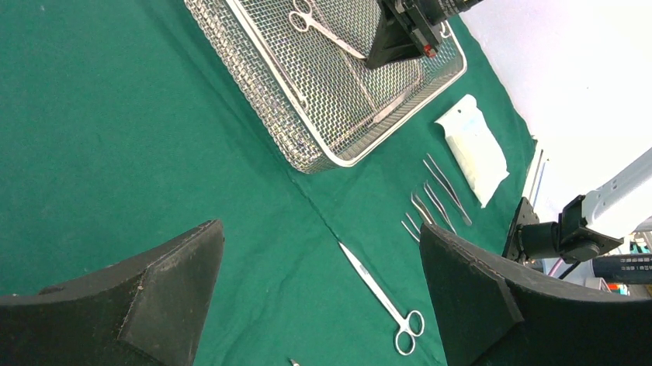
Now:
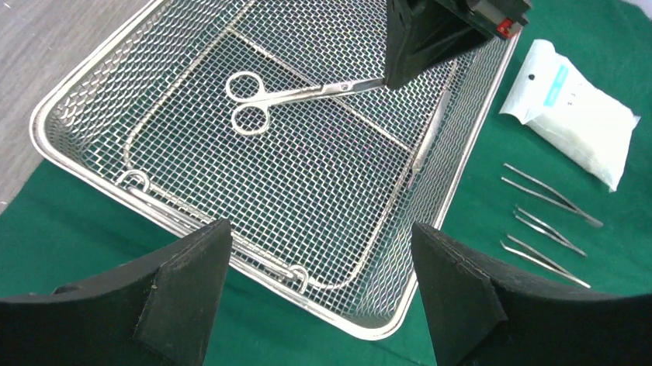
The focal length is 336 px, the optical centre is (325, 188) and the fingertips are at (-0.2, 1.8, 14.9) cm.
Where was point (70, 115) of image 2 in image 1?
out of view
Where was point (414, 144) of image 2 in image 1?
[379, 107]
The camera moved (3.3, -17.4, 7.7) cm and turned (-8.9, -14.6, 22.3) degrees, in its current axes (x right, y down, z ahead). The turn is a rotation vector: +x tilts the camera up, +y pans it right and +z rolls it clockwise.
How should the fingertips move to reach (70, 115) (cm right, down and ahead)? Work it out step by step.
Match in image 1: out of view, so can't triangulate
Depth: about 20.7 cm
Right of the camera: about -15.9 cm
Down from the camera: about -4.5 cm
Offset = (right, down, depth) - fingertips = (-15.9, -4.5, 20.7) - (-0.2, 1.8, 14.9) = (-15.7, -6.3, 5.8) cm
Between the fingers? no
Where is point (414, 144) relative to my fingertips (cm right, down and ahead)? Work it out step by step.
Match in image 1: (379, 107)
Lens distortion: small
Without the rotation = (379, 107) rotated by (8.9, 14.6, -22.3) degrees = (425, 8)
Shift in y = 8 - 144 = -136 px
Pixels from centre = 8 - 188 = -180 px
Depth = (focal length * move down - pixels from centre * move ahead) / shift = (336 * (-17.4) - (-180) * 7.7) / (-136) = (-5846.4 - (-1386)) / (-136) = -4460.4 / (-136) = 32.8 cm
Right of the camera = (x - centre x) * depth / focal length = (414 - 325) * 32.8 / 336 = 8.7 cm
Down from the camera = (y - centre y) * depth / focal length = (144 - 188) * 32.8 / 336 = -4.3 cm
Offset = (right, down, depth) - fingertips = (8.7, -4.3, 32.8) - (-0.2, 1.8, 14.9) = (8.9, -6.1, 17.9) cm
Between the fingers? no
